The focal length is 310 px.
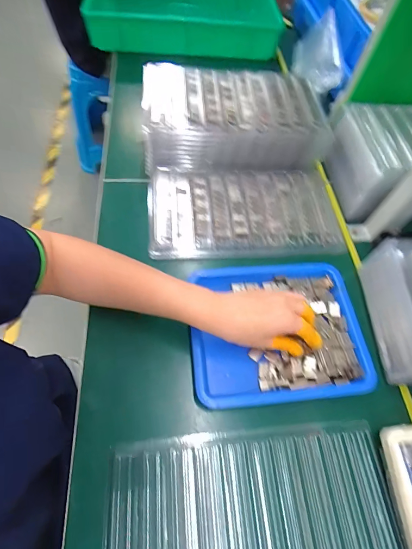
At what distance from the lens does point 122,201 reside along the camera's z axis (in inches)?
19.98

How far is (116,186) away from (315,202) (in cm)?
33.0

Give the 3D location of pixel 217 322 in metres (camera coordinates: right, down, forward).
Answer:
(0.013, 0.052, 0.333)

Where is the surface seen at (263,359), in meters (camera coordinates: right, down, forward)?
(0.072, 0.106, 0.386)

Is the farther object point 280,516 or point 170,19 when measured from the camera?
point 170,19

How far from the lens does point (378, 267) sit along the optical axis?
1.438 ft

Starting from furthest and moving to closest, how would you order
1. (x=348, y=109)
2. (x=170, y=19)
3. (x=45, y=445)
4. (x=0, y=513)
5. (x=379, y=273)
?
(x=170, y=19), (x=348, y=109), (x=379, y=273), (x=45, y=445), (x=0, y=513)

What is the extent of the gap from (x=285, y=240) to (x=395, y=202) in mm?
158

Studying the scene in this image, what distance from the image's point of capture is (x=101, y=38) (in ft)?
2.289

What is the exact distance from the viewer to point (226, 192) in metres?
0.498

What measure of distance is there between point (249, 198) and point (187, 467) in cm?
38.0

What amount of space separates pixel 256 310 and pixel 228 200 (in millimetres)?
223

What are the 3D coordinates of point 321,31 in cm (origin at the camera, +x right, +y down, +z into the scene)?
(23.8, -50.1, 63.6)

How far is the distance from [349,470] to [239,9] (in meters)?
1.173

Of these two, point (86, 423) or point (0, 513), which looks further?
point (86, 423)

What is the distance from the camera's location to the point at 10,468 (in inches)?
8.97

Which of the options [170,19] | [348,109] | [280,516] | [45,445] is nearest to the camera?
[45,445]

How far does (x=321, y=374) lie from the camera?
1.223 ft

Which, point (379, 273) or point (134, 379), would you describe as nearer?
point (134, 379)

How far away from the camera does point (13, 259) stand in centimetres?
27.9

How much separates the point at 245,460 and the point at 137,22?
842 mm

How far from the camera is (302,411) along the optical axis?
36.8 cm

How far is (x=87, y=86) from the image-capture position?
48.64 inches
